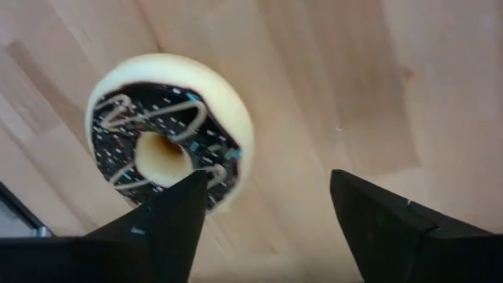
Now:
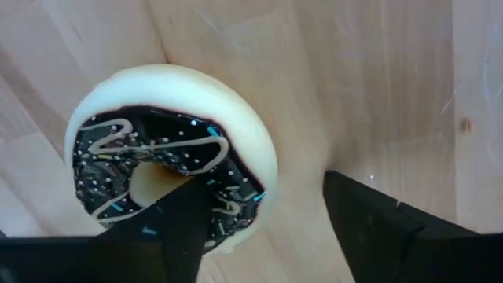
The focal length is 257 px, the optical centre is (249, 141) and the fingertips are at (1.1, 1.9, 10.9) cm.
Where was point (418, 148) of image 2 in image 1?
[373, 97]
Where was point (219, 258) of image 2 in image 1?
[218, 217]
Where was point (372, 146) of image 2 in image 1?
[334, 100]
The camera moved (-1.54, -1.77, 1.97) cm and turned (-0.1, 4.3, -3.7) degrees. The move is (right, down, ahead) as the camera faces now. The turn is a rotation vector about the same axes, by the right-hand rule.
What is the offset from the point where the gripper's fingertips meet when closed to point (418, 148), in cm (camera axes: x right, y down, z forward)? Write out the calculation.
Match in image 1: (373, 97)
Lens distortion: small
Corrected for the turn = (373, 97) rotated by (0.1, -4.3, 3.7) degrees = (353, 105)
Disparity in x = 353 - 418 = -65 px
Pixels from centre = 353 - 249 = 104 px
Depth = (focal length * move right - pixels from centre * move ahead) / disparity = (257 * (-1.54) - 104 * 1.97) / (-65) = (-395.78 - 204.88) / (-65) = -600.66 / (-65) = 9.2 cm
Right of the camera = (x - centre x) * depth / focal length = (418 - 249) * 9.2 / 257 = 6.0 cm
Down from the camera = (y - centre y) * depth / focal length = (148 - 141) * 9.2 / 257 = 0.3 cm
Offset = (right, down, depth) - fingertips = (6.0, 0.3, 9.2) - (1.1, 1.9, 10.9) = (4.9, -1.6, -1.7) cm
Between the fingers? no
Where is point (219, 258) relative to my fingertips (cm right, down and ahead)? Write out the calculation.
Match in image 1: (218, 217)
Lens distortion: small
Corrected for the turn = (218, 217) rotated by (0.1, -4.3, 3.7) degrees = (193, 215)
Disparity in y = 215 - 258 = -43 px
Pixels from centre = 215 - 141 = 74 px
Depth = (focal length * move down - pixels from centre * move ahead) / disparity = (257 * (-1.77) - 74 * 1.97) / (-43) = (-454.89 - 145.78) / (-43) = -600.67 / (-43) = 14.0 cm
Right of the camera = (x - centre x) * depth / focal length = (219 - 249) * 14.0 / 257 = -1.6 cm
Down from the camera = (y - centre y) * depth / focal length = (258 - 141) * 14.0 / 257 = 6.4 cm
Offset = (right, down, depth) - fingertips = (-1.6, 6.4, 14.0) - (1.1, 1.9, 10.9) = (-2.7, 4.5, 3.1) cm
Between the fingers? no
